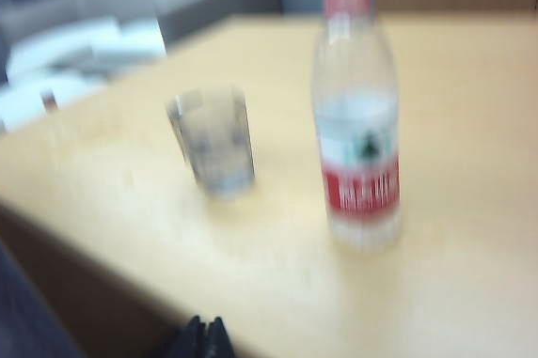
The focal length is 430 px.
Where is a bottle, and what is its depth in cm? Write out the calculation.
Location: (354, 83)
Edges: (313, 111), (397, 109)
Apparent size = √((397 − 313)² + (111 − 109)²) = 84 px
Physical size ≈ 6.1 cm
Distance = focal length × physical size ÷ apparent size = 430 × 6.1 ÷ 84 = 31.2 cm
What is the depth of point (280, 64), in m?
0.824
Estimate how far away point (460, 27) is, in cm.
79.5
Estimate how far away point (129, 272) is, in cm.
41.1
